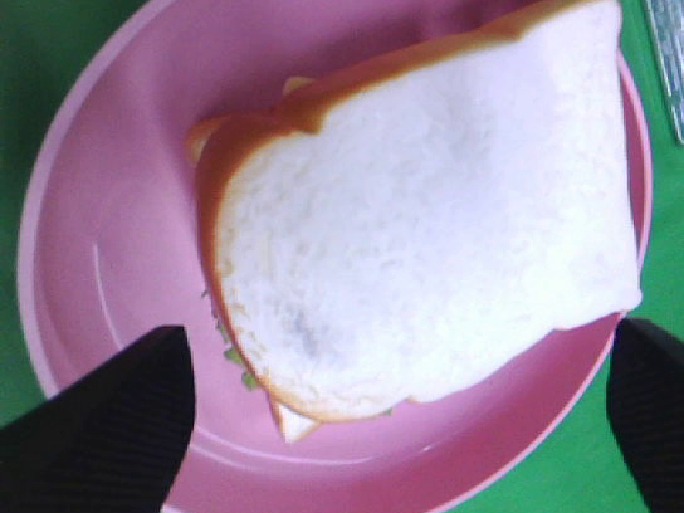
What's the spacing between the jaw tips and the bread slice at (423, 214) in centimetres? Roughly is fine. Leave out the unit. Answer: 5
What's the spacing between the jaw tips and the plate at (299, 0) in centimetres? Roughly is fine. Leave out the unit. Answer: 11
